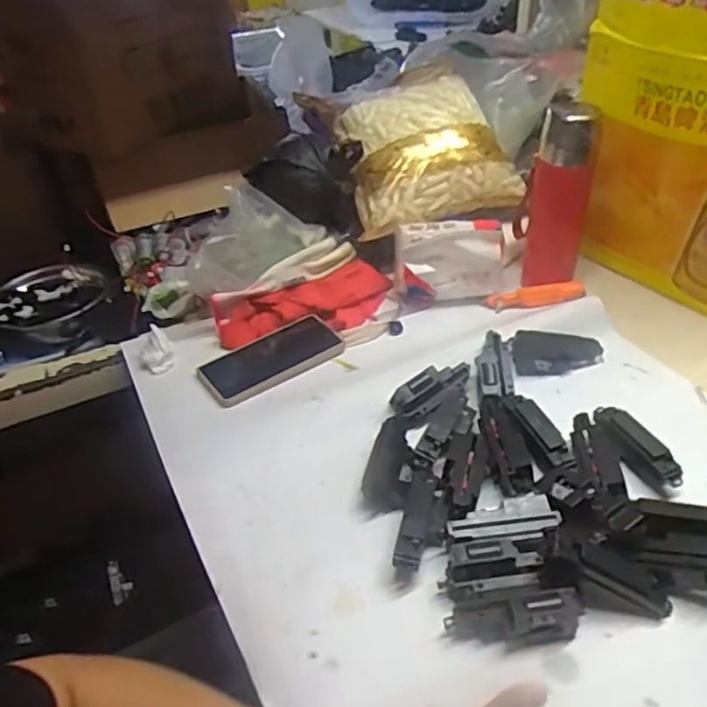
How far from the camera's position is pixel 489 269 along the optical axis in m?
0.83

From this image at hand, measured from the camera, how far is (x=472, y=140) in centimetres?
84.0

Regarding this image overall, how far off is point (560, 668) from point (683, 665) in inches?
3.48

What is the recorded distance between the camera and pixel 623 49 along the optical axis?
0.72 meters

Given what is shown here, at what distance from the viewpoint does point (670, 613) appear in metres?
0.50

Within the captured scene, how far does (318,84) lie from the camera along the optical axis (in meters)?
1.16

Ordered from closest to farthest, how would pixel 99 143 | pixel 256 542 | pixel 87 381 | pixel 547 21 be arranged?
pixel 256 542, pixel 87 381, pixel 99 143, pixel 547 21

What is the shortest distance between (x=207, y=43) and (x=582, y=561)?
795mm

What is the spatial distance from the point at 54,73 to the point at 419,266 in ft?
1.72

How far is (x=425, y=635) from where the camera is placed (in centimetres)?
50.8

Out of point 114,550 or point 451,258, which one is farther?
point 114,550

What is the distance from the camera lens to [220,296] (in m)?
0.79

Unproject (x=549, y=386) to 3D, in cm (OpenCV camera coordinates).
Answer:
(21.7, 3.6, 71.7)

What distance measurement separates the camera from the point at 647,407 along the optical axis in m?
0.70

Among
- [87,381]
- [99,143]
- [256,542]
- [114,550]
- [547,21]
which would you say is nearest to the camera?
[256,542]

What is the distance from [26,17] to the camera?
0.76 metres

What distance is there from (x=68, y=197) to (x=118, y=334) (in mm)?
223

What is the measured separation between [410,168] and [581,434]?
39.7 centimetres

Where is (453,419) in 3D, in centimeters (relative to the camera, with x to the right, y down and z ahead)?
(10.0, 6.6, 64.8)

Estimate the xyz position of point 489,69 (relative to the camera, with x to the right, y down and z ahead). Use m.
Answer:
(0.196, -0.410, 0.934)

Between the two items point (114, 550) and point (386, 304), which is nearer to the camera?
point (386, 304)

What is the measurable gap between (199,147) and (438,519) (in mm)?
672

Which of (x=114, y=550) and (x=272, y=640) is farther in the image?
(x=114, y=550)
